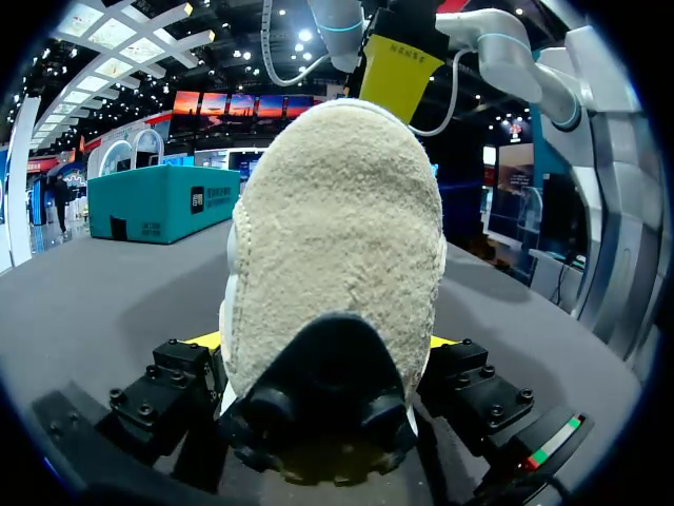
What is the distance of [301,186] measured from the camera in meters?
0.055

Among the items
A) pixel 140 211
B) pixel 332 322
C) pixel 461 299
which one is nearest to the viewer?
pixel 332 322

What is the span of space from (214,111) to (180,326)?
607.7 cm

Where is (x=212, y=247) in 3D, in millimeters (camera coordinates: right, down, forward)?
(-193, -6, 334)

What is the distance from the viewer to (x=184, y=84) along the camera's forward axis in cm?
371.5

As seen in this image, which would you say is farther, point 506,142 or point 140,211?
point 506,142

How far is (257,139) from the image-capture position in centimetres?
466.3

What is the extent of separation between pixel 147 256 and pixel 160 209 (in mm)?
92

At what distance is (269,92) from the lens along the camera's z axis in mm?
4358

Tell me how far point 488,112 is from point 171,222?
17.275ft

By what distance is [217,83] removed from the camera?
3.960 m

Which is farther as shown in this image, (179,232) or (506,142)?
(506,142)

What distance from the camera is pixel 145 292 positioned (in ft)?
0.551

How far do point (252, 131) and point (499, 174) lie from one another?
5711 mm

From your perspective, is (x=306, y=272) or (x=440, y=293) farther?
(x=440, y=293)

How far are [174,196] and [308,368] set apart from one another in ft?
1.300

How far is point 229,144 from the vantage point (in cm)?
455.0

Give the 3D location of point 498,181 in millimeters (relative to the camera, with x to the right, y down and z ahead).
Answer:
(3663, -1486, 3603)

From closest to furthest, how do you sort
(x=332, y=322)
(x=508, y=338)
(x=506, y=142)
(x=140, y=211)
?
(x=332, y=322) → (x=508, y=338) → (x=140, y=211) → (x=506, y=142)

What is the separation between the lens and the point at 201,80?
3.783m

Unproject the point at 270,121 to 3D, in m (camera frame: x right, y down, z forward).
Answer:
(-1.408, -3.100, 4.589)

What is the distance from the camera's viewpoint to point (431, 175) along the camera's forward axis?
62 mm

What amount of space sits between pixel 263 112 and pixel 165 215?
5.488m
